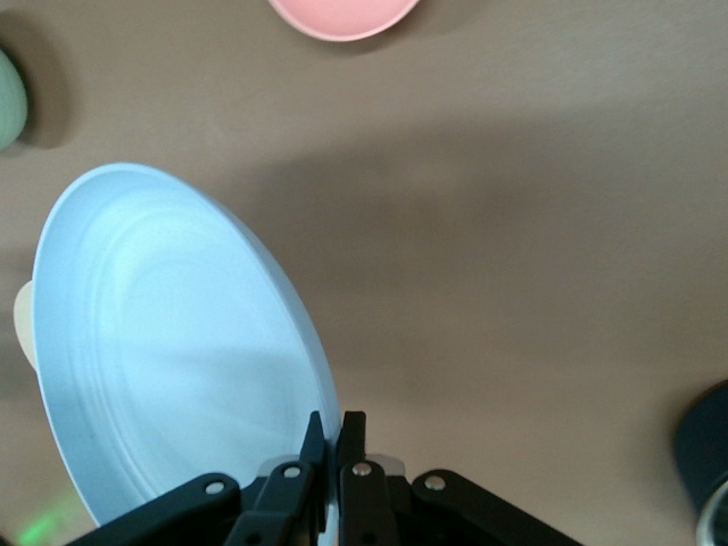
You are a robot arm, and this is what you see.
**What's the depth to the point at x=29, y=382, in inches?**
25.1in

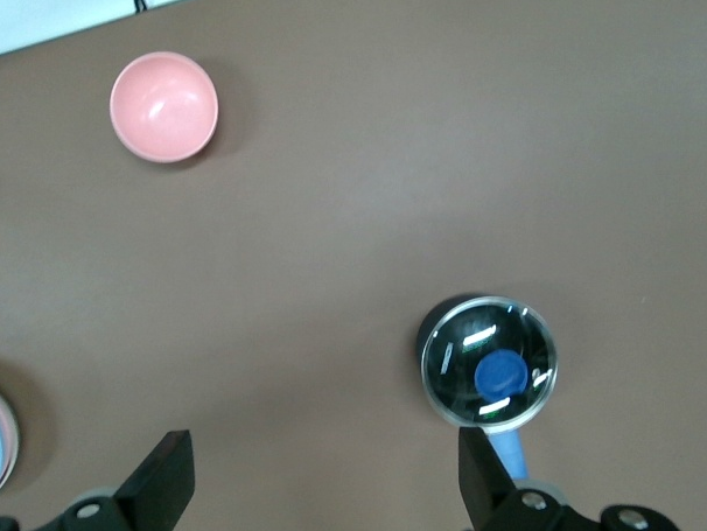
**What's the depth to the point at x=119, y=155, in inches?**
24.9in

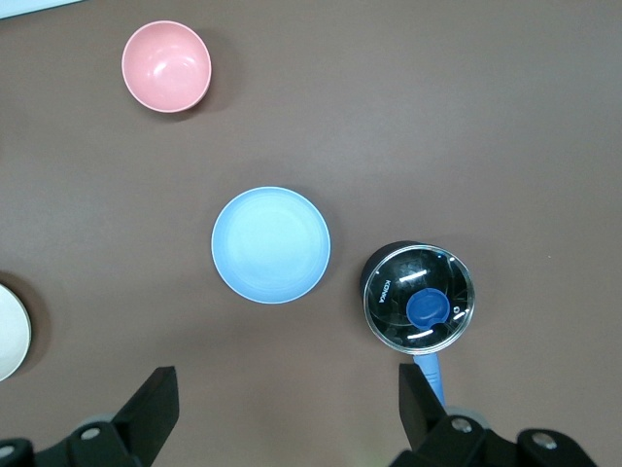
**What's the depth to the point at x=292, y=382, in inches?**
26.7in

